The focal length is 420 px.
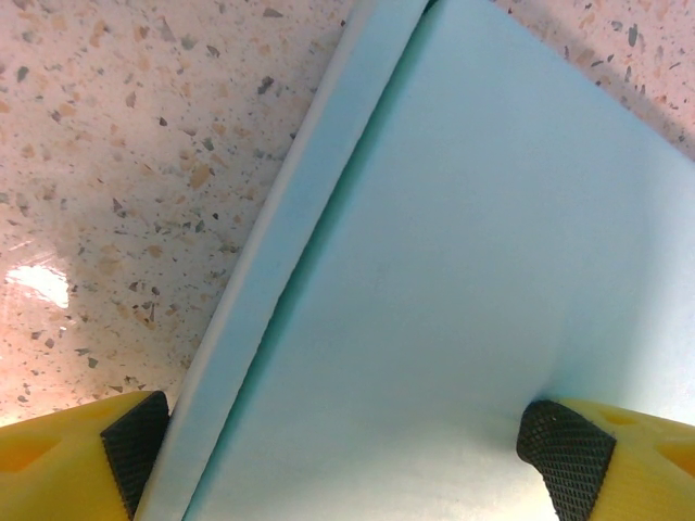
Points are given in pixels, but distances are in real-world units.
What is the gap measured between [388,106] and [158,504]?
0.266ft

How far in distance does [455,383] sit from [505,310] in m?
0.02

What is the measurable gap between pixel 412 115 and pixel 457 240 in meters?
0.03

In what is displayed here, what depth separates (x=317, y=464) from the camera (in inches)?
3.24

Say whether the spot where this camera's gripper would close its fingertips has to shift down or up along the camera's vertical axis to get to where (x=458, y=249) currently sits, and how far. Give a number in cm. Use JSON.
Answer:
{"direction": "up", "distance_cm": 3.6}

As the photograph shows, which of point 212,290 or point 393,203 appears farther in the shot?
point 212,290

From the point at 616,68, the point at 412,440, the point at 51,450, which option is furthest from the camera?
the point at 616,68

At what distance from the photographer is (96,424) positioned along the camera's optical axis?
7.3 cm

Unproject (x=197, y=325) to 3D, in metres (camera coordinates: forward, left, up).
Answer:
(0.102, 0.036, -0.016)

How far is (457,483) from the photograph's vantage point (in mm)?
94

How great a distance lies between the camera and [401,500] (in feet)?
0.30

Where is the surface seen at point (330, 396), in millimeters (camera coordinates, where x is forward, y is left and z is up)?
(80, 3, -26)

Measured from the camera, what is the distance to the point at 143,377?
103 mm

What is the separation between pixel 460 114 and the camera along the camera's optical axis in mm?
78

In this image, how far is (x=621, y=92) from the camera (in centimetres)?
11.1

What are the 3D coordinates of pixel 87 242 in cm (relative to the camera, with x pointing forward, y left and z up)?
(9.1, 5.7, 0.4)

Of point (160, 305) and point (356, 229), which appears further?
point (160, 305)

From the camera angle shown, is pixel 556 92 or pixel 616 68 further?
pixel 616 68

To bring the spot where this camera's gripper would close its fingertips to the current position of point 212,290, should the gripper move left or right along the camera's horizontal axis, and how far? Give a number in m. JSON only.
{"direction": "left", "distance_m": 0.034}

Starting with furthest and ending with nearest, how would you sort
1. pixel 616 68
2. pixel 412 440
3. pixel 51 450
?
pixel 616 68 → pixel 412 440 → pixel 51 450

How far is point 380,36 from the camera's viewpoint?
6.7 centimetres

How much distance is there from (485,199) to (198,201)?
2.43 inches

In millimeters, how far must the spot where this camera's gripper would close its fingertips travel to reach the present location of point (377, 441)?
9

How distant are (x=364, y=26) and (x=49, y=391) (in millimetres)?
105

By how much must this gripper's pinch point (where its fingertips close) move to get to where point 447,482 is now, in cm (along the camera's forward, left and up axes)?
(0.0, -2.1, -1.5)

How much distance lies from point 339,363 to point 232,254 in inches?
1.52

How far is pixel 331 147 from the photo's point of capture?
0.222 ft
